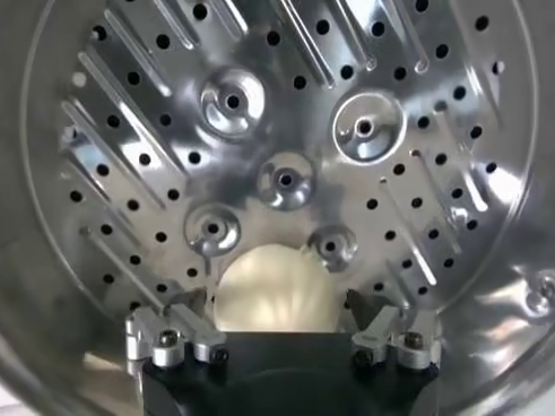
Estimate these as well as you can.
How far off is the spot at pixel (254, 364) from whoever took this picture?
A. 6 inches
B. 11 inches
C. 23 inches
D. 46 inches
A.
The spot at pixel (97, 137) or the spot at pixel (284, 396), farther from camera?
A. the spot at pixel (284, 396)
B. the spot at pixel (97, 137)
B.
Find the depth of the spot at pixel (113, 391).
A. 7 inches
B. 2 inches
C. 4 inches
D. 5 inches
A.
